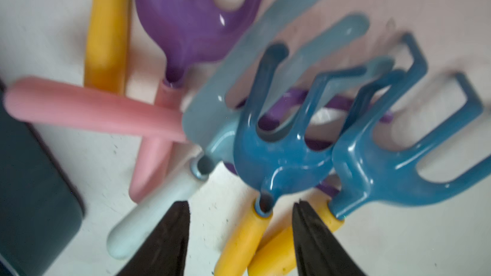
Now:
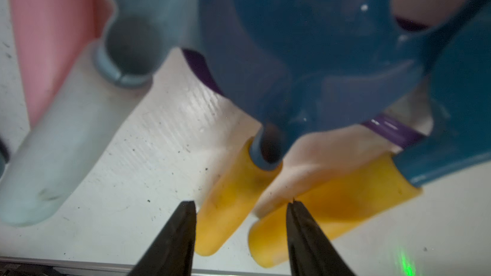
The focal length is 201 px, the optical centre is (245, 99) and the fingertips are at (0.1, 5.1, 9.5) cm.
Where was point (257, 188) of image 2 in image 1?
[259, 229]
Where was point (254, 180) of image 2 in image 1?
[258, 223]
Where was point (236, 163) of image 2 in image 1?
[247, 214]
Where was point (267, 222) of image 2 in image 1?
[262, 254]
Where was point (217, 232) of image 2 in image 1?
[236, 264]
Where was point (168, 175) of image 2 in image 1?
[200, 226]
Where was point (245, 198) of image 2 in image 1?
[253, 235]
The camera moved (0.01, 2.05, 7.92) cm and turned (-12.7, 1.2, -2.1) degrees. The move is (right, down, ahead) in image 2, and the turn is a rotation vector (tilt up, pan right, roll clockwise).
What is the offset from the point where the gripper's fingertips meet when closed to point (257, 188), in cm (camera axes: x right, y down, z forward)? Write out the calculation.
Same point in image 1: (259, 229)
Lens distortion: small, but non-square pixels can throw off triangulation
Depth by eye ≈ 8.6 cm
Right of the camera ≈ 0.5 cm
Down from the camera ≈ 3.6 cm
Offset = (right, down, depth) - fingertips = (0.5, 3.6, 8.6) - (0.1, 5.1, 9.5) = (0.4, -1.5, -0.9) cm
Between the fingers? maybe
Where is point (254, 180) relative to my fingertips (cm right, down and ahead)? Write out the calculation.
Same point in image 1: (258, 223)
Lens distortion: small, but non-square pixels can throw off triangulation
Depth by eye ≈ 8.4 cm
Right of the camera ≈ 0.4 cm
Down from the camera ≈ 3.2 cm
Offset = (right, down, depth) - fingertips = (0.4, 3.2, 8.4) - (0.1, 5.1, 9.5) = (0.3, -1.9, -1.1) cm
Between the fingers? no
